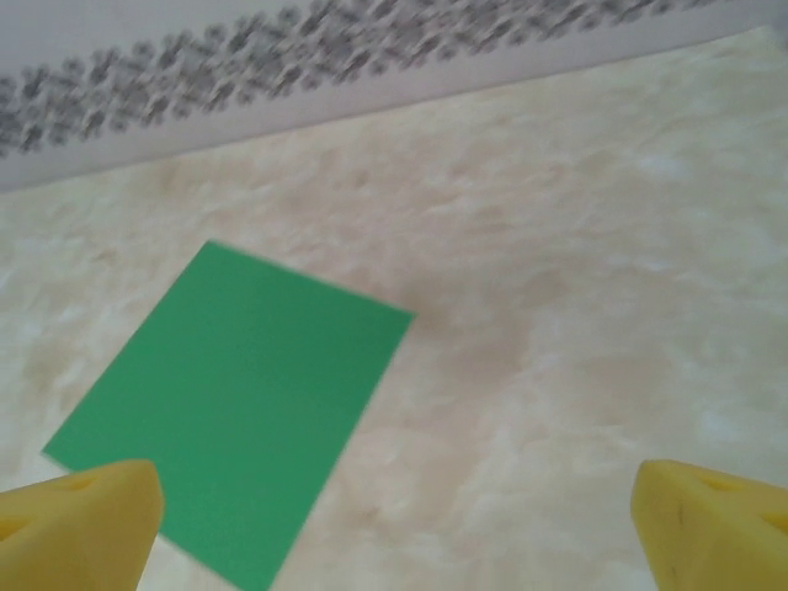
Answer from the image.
**Question:** How far is it from the fingertips to the paper @ x=235, y=408?
**Answer:** 23.9 cm

